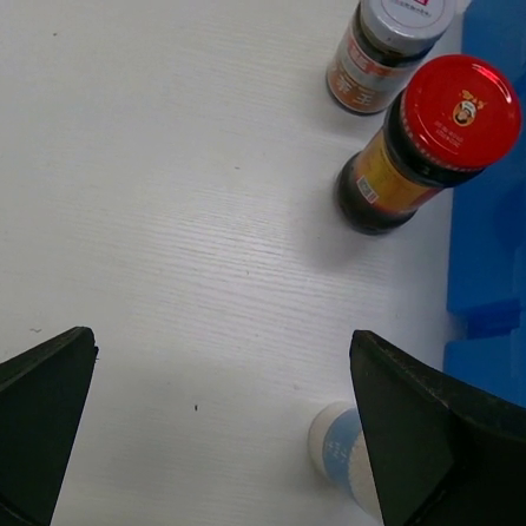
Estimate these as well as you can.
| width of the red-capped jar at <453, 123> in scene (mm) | 58 |
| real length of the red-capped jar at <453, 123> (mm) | 136 |
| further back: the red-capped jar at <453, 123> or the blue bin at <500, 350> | blue bin |
